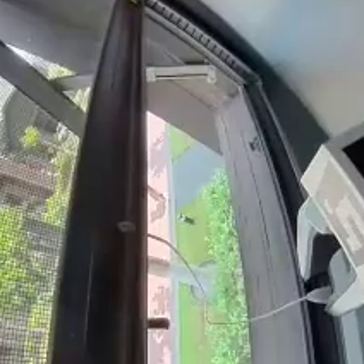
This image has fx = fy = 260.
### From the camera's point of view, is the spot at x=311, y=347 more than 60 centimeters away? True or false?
False.

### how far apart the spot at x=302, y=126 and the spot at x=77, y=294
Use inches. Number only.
25.9

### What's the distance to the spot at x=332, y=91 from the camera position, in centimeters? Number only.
55.7

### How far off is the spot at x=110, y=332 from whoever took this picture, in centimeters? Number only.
9.2

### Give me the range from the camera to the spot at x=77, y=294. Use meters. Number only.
0.096

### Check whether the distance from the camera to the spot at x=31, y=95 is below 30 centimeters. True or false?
False.

